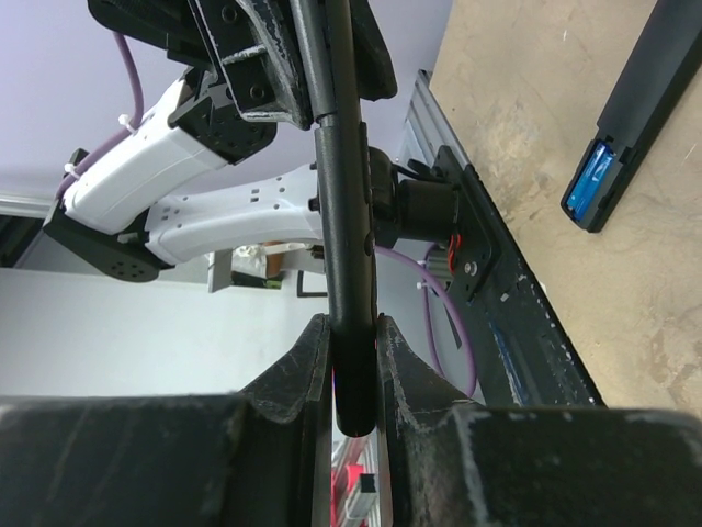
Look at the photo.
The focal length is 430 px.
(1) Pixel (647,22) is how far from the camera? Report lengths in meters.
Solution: Pixel (647,22) sits about 0.224 meters away.
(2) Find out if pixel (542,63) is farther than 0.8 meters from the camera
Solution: no
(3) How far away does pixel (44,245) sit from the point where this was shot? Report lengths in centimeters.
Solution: Somewhere near 290.2 centimeters.
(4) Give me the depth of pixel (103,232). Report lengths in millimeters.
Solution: About 416 millimeters from the camera.
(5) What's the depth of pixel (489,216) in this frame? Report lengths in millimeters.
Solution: It's roughly 397 millimeters from the lens.
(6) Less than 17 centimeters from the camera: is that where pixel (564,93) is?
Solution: no
